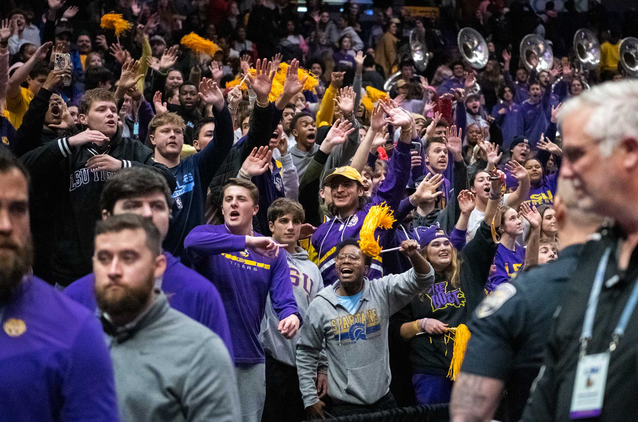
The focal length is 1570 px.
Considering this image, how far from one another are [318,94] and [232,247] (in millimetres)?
13500

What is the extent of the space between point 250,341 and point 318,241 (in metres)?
2.29

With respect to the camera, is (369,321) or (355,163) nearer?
(369,321)

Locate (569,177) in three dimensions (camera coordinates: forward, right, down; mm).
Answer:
(4113, 656, -88)

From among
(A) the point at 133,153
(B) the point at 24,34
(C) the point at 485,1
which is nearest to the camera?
(A) the point at 133,153

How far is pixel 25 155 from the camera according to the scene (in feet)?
30.5

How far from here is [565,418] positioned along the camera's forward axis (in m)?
3.93

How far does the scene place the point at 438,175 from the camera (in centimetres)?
1161

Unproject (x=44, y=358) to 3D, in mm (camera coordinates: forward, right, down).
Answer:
(4230, -741, 398)

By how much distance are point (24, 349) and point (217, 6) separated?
71.6ft

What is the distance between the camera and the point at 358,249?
34.1ft

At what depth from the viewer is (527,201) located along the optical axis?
16.0 m

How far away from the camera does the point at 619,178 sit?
3.93 m

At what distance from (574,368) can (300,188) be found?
9168 millimetres

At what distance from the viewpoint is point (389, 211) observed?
11500 mm

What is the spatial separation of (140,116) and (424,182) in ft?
12.4

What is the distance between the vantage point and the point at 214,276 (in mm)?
9305

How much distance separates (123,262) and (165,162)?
18.4ft

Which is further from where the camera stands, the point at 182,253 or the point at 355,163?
the point at 355,163

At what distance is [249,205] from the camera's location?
372 inches

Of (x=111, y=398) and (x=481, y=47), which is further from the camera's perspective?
(x=481, y=47)

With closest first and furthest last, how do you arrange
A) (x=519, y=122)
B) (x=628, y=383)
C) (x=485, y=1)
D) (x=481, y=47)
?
(x=628, y=383) → (x=519, y=122) → (x=481, y=47) → (x=485, y=1)

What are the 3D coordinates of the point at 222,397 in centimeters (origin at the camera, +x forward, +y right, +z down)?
(471, -29, 56)
